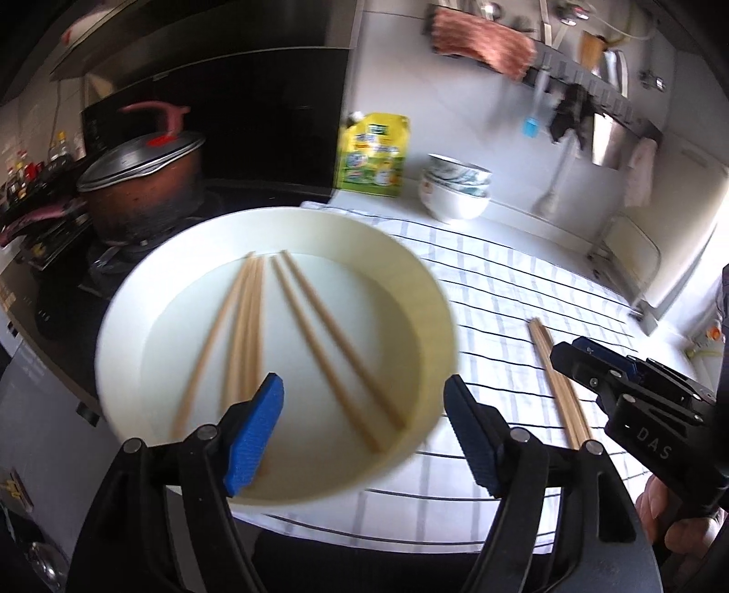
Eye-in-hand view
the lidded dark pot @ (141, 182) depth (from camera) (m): 0.209
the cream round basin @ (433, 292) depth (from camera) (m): 0.238
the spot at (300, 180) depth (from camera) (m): 0.508
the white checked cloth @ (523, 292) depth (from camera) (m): 0.386
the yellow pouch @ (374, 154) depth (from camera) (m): 0.504
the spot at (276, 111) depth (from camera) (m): 0.411
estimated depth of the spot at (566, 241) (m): 0.555
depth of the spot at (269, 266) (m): 0.300
